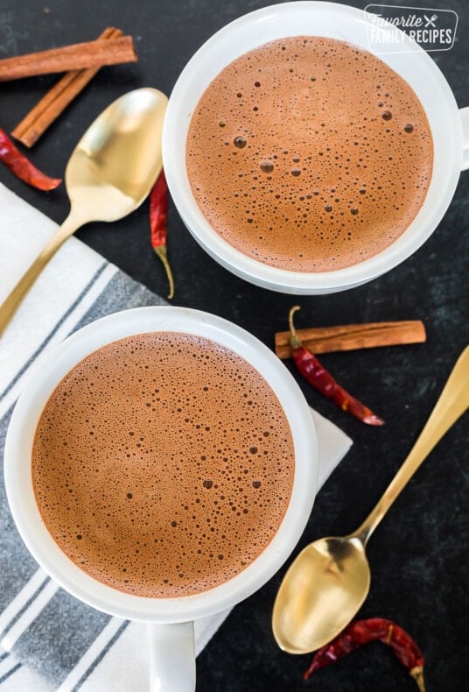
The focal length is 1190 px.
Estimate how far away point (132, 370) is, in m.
0.421
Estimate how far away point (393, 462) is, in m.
0.465
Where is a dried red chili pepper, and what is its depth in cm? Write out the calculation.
Position in the image: (160, 224)
Edge pixels: (161, 171), (168, 297)
Apparent size = √((168 − 161)² + (297 − 171)²) = 126 px
Physical size ≈ 4.9 cm
Distance = focal length × physical size / apparent size = 1190 × 4.9 / 126 = 46.3 cm
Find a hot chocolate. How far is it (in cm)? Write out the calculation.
Position in the image: (164, 463)
Edge pixels: (132, 592), (192, 337)
Apparent size = √((192 − 132)² + (592 − 337)²) = 262 px
Physical size ≈ 9.2 cm
Distance = focal length × physical size / apparent size = 1190 × 9.2 / 262 = 41.8 cm
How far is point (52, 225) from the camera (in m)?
0.458
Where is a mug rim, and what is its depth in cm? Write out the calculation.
Position in the image: (28, 429)
Edge pixels: (128, 618), (185, 308)
Apparent size = √((185 − 128)² + (618 − 308)²) = 315 px
Physical size ≈ 10.8 cm
Distance = focal length × physical size / apparent size = 1190 × 10.8 / 315 = 40.8 cm
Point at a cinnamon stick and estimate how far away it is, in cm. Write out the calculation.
Position in the image: (352, 337)
Edge pixels: (275, 344), (423, 330)
Apparent size = √((423 − 275)² + (344 − 330)²) = 149 px
Physical size ≈ 5.8 cm
Distance = focal length × physical size / apparent size = 1190 × 5.8 / 149 = 46.3 cm
